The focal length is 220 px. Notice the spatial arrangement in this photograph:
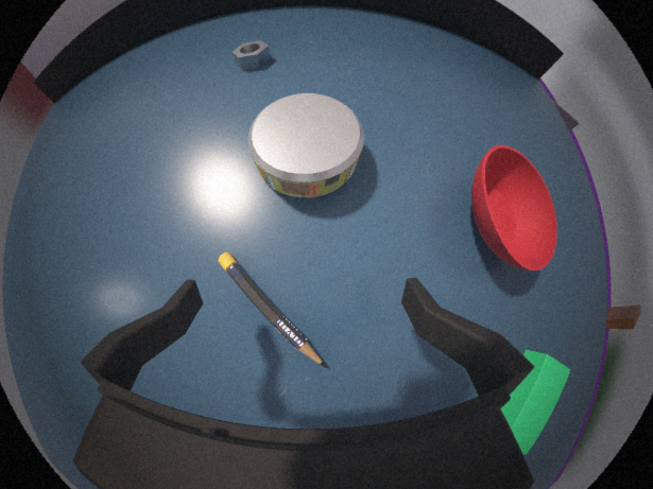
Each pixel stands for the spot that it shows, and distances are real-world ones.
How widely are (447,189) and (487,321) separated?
130mm

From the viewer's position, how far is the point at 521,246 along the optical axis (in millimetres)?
161

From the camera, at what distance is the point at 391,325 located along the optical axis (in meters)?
0.155

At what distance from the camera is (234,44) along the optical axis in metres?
0.207

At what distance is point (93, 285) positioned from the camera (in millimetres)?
140

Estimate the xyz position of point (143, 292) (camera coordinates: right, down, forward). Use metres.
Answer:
(-0.159, 0.042, 0.145)

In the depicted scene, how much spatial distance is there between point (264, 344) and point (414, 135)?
0.741 ft

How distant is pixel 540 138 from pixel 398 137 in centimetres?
30.5

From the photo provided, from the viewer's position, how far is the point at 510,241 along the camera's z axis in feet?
0.557

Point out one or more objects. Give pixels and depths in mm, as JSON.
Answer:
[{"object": "can", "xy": [306, 144], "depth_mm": 138}, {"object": "nut", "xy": [251, 58], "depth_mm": 180}, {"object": "box", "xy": [527, 390], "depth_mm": 121}, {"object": "pencil", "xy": [268, 308], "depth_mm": 143}, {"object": "bowl", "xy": [514, 209], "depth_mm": 175}]

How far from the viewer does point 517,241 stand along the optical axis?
0.167m

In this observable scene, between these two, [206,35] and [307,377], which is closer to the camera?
[307,377]

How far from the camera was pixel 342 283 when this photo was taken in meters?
0.158

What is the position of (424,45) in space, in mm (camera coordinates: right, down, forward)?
(157, -323, 231)

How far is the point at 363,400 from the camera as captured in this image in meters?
0.143

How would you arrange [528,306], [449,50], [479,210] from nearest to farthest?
[479,210], [528,306], [449,50]

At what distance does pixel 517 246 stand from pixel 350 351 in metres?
0.188

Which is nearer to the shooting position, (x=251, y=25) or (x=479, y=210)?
(x=479, y=210)
